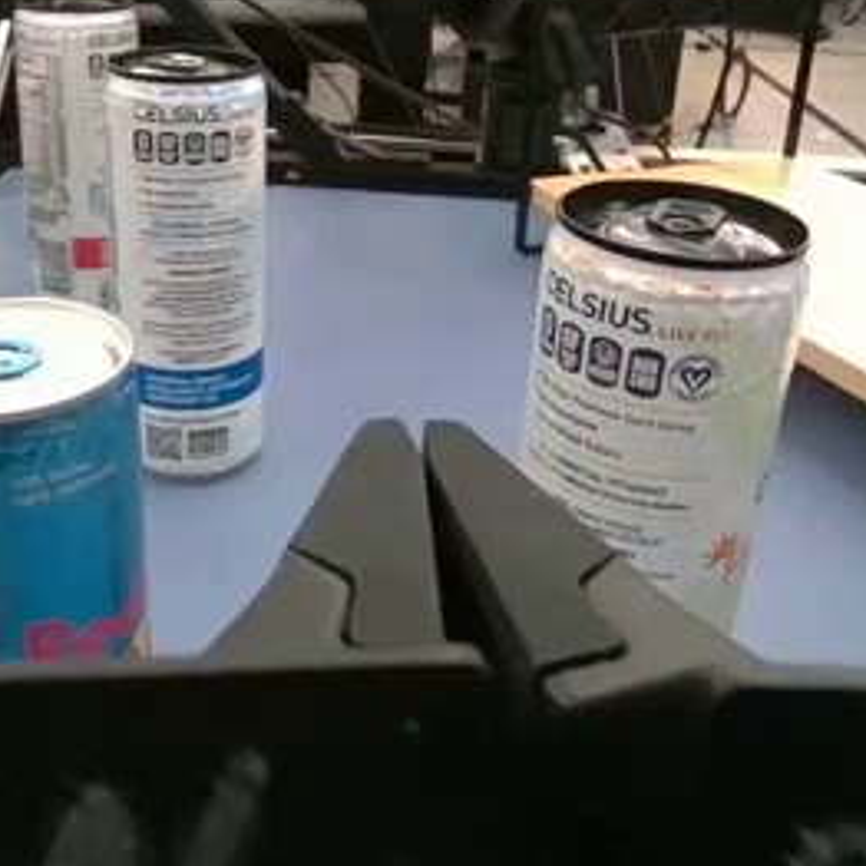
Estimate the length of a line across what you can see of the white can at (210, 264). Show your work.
Real span ≈ 5.2 cm
Edge pixels: (120, 264), (262, 264)
Span in pixels = 262 - 120 = 142 px
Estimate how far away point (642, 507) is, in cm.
24.9
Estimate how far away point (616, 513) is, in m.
0.250
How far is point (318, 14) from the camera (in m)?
1.319
